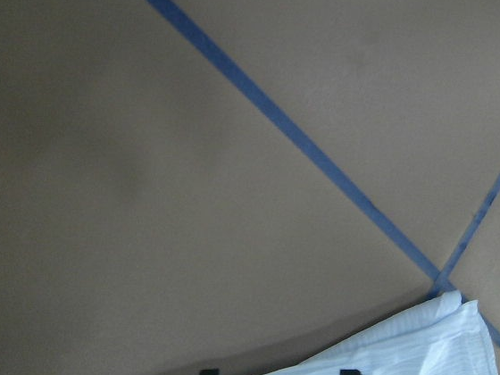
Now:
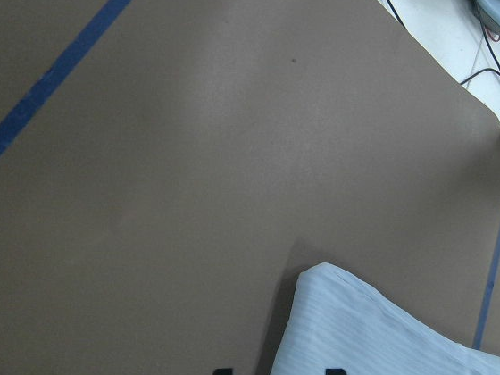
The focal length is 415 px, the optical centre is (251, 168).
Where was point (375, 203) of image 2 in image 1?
out of view
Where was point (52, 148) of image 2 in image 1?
out of view
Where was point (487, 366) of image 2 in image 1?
out of view
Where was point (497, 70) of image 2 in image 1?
out of view
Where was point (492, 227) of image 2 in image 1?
out of view
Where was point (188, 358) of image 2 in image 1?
out of view
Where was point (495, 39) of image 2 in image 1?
out of view
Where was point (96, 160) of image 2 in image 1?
out of view
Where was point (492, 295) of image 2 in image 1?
out of view
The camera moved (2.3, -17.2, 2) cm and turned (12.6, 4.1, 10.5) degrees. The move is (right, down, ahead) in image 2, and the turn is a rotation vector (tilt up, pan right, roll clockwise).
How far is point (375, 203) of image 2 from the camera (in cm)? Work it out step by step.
Same point in image 1: out of view, so can't triangulate
Depth ≈ 33.6 cm
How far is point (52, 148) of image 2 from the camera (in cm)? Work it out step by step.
Same point in image 1: out of view, so can't triangulate
Depth ≈ 22.8 cm
